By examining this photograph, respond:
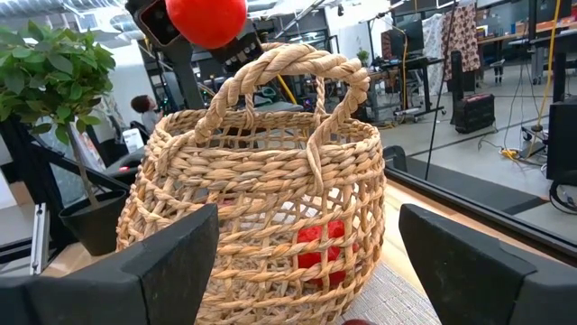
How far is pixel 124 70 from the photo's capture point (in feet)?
15.559

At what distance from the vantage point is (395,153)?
71.8cm

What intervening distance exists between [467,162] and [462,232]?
3218mm

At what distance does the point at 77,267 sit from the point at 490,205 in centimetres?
232.9

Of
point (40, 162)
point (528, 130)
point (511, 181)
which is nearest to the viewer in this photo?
point (40, 162)

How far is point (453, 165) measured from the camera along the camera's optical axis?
2.806 m

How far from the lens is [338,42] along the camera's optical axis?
5.077 meters

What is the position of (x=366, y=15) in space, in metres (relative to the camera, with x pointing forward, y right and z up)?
(4.853, 1.333, 2.504)

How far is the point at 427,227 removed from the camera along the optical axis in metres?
0.090

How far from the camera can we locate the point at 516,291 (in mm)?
61

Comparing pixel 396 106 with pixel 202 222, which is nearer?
pixel 202 222

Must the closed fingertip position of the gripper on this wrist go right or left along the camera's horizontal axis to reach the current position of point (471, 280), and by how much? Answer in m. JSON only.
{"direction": "right", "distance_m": 0.036}

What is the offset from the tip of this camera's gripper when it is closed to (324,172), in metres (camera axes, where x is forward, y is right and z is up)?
(0.083, 0.014, 0.014)

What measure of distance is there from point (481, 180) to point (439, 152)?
0.868 meters

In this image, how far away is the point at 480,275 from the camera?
2.76 inches

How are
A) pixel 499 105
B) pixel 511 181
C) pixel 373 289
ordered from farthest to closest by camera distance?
pixel 499 105
pixel 511 181
pixel 373 289

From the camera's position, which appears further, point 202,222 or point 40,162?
point 40,162

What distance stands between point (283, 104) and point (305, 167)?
1158mm

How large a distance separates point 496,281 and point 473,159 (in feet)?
10.855

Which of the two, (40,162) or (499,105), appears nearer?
(40,162)

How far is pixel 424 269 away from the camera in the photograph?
92mm

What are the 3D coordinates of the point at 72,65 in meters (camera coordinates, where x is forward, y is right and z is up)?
(0.478, -0.354, 0.166)

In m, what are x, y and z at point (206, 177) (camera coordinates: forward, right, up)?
(0.187, -0.051, -0.007)

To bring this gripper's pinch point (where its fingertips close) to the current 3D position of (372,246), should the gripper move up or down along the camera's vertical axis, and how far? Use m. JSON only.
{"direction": "down", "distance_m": 0.043}

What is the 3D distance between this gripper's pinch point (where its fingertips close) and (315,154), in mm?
82

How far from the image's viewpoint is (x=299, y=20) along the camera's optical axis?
5120 mm

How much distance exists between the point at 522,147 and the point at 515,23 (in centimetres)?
278.3
